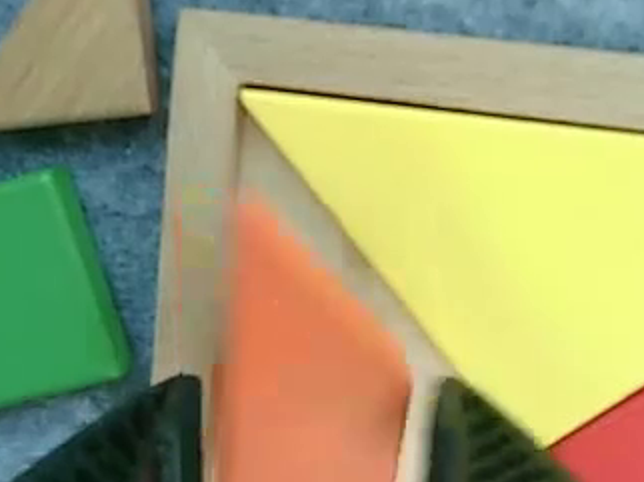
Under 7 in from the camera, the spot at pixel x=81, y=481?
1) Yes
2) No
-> 1
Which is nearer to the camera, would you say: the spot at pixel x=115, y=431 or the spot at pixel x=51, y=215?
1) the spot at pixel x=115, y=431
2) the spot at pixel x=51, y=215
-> 1
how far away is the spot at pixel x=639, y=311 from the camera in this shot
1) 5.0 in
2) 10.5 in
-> 1
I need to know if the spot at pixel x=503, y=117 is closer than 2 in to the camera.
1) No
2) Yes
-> 1
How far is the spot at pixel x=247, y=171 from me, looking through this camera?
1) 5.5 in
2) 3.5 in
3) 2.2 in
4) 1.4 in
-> 1
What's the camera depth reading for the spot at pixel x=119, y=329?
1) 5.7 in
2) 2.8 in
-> 1
